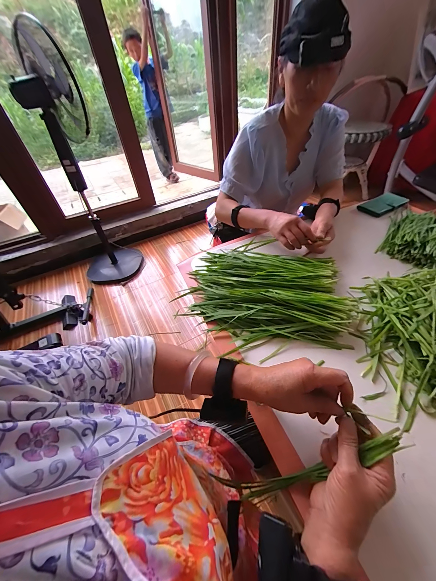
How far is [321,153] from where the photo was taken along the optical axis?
79.4cm

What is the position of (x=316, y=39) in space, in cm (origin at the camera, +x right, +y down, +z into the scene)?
(22.6, -57.7, 54.1)

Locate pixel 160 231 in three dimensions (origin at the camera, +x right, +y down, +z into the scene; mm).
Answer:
(-526, -535, 2129)

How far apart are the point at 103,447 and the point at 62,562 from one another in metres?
0.077

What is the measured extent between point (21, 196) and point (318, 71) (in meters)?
1.849

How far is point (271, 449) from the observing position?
1.117 ft

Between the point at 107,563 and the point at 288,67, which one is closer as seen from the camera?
the point at 107,563

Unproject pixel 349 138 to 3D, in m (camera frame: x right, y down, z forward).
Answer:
(1.137, -1.311, 2.026)

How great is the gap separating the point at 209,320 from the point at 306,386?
0.821 feet

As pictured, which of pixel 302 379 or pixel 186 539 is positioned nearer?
pixel 186 539

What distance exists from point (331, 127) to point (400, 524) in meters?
0.973

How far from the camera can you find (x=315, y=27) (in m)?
0.543

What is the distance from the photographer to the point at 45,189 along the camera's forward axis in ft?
5.288

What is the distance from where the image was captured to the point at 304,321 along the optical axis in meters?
0.450

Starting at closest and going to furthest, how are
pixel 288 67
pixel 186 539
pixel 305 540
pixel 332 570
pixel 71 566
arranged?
pixel 71 566
pixel 186 539
pixel 332 570
pixel 305 540
pixel 288 67

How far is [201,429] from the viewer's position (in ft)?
1.688

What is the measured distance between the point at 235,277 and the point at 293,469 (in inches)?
14.68

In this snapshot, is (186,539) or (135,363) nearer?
(186,539)

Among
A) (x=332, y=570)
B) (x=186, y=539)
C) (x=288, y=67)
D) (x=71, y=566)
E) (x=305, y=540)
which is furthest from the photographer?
(x=288, y=67)

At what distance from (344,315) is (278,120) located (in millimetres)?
658

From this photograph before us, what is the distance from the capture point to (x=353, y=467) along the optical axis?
0.255m

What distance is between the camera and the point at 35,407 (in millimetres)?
203

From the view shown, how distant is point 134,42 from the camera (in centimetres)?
188.2
